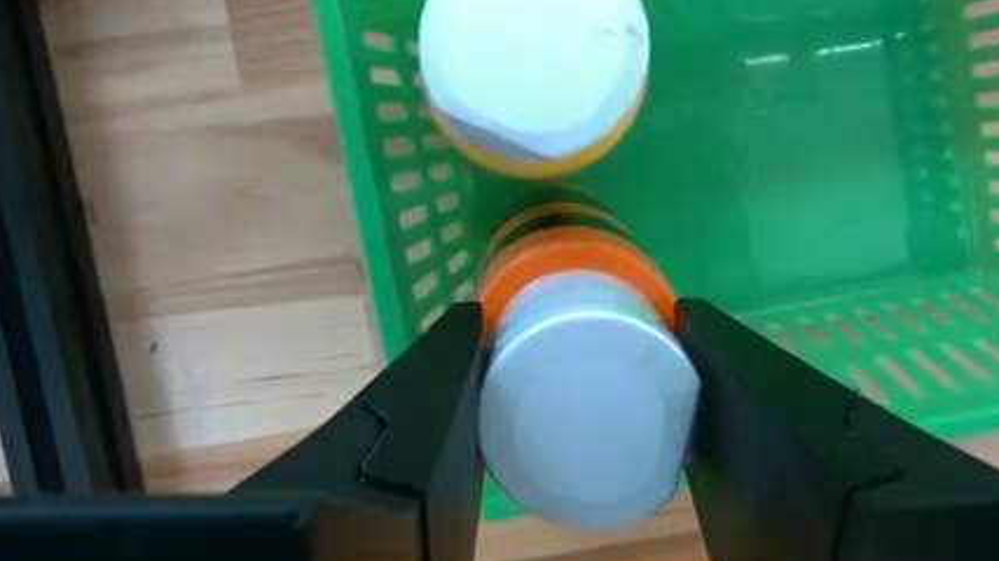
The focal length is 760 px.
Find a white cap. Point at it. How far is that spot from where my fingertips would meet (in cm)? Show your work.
Where the fingertips would meet: pixel (582, 331), depth ≈ 11.0 cm
White cap: pixel (590, 377), depth ≈ 8.6 cm
Forward = object depth - fingertip depth = 8.6 - 11.0 = -2.4 cm
Right of the fingertips ≈ -0.1 cm
Down from the fingertips ≈ 0.1 cm
Distance = sqrt(forward^2 + right^2 + down^2) = sqrt((-2.4)^2 + (-0.1)^2 + 0.1^2) = 2.4 cm
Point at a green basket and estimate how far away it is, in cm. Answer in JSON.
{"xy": [918, 169], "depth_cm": 18.6}
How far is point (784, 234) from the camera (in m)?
0.188
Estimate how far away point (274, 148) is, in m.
0.190
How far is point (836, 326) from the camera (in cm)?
17.7
